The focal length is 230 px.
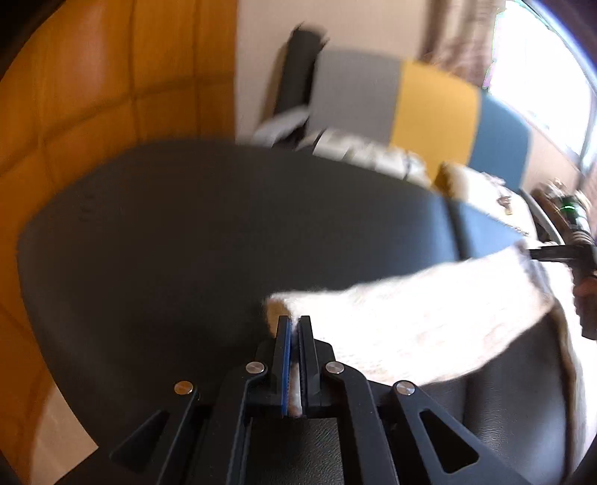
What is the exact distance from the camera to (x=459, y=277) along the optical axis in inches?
8.15

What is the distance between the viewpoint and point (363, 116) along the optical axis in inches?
37.25

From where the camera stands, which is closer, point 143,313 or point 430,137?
point 143,313

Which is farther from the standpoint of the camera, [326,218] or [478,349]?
[326,218]

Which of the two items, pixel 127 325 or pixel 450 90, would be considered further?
pixel 450 90

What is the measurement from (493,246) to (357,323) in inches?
13.53

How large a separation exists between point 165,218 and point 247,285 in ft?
0.533

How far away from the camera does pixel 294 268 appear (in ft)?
0.733

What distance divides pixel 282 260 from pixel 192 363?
0.131 meters

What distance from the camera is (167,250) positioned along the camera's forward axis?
0.223 metres

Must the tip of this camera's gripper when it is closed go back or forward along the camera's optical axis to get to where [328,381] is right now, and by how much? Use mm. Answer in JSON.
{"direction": "back", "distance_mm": 52}

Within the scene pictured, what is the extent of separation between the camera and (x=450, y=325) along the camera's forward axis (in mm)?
166

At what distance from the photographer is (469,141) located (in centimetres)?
77.5

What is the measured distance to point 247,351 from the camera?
0.528 feet

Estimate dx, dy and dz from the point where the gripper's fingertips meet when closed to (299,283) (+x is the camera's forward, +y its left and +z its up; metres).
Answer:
(0.081, -0.002, 0.010)

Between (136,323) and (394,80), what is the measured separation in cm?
127.1

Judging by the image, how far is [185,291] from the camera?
19.1cm

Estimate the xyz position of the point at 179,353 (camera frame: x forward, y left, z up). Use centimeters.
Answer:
(15.0, 9.2, -7.5)

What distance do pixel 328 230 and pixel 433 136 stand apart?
1012 mm

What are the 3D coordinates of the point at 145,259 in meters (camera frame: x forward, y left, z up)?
(0.211, 0.167, -0.002)

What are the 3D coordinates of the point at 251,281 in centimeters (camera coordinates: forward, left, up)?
(20.8, 4.2, -2.2)

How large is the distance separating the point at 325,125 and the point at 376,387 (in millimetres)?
1220

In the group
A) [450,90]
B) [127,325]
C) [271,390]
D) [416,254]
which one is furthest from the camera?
[450,90]

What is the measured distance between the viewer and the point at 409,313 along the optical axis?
170 mm

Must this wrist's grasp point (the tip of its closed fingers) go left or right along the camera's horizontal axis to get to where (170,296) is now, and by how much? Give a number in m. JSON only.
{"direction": "left", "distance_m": 0.116}

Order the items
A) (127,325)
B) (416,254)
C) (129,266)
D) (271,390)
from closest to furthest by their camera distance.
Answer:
(271,390), (127,325), (129,266), (416,254)

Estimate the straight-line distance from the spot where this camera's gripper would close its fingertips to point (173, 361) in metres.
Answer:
0.107
